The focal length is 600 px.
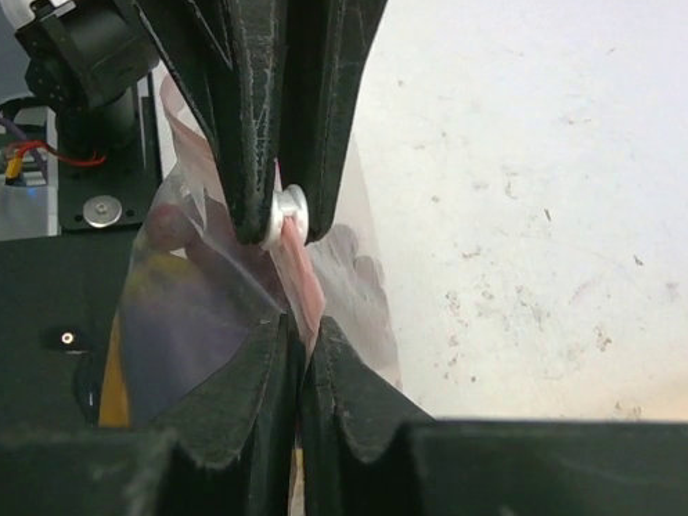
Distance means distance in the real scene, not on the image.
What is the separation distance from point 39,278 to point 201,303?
11.58 inches

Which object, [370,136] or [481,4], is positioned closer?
[370,136]

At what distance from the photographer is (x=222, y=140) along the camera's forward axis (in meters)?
0.14

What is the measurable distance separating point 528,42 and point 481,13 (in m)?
0.06

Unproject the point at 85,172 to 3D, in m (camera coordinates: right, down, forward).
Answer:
(-0.214, -0.071, 0.482)

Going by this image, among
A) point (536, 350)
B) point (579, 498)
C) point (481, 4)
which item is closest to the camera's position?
point (579, 498)

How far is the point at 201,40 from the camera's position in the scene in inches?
5.75

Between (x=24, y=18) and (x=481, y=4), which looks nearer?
(x=24, y=18)

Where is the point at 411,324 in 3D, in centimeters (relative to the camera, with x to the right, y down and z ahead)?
(5.4, 5.4, 49.4)

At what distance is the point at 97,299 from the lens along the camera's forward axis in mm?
441

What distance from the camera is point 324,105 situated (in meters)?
0.13

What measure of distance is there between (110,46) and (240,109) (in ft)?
1.05

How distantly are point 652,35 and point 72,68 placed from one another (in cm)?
65.7

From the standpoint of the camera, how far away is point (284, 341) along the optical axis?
11.9cm

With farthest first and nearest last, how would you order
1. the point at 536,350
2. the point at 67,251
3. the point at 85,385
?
the point at 536,350
the point at 67,251
the point at 85,385

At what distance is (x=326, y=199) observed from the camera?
0.14 meters

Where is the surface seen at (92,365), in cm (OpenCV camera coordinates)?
(-18.1, 7.7, 42.1)

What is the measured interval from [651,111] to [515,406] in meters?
0.39

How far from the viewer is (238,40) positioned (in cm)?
11.8

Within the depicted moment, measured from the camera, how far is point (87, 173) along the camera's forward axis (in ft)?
1.58

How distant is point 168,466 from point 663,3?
34.95 inches

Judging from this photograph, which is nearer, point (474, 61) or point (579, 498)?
point (579, 498)

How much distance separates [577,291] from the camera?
1.775 feet
